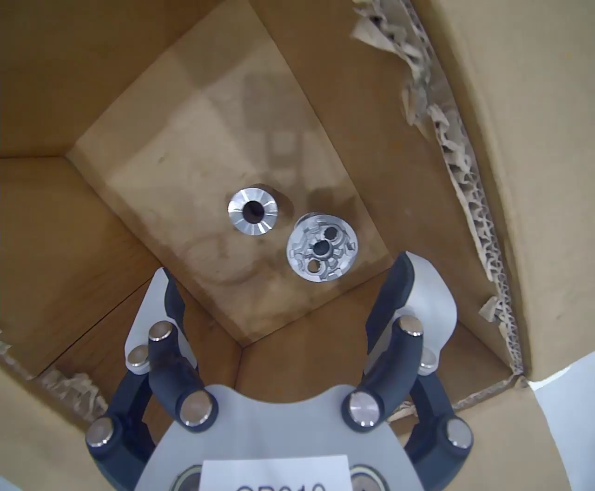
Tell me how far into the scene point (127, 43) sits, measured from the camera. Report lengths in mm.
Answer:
138
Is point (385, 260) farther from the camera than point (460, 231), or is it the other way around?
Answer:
point (385, 260)
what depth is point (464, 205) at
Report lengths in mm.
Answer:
81
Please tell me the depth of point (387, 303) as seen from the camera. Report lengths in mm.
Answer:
93
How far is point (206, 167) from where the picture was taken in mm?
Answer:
212
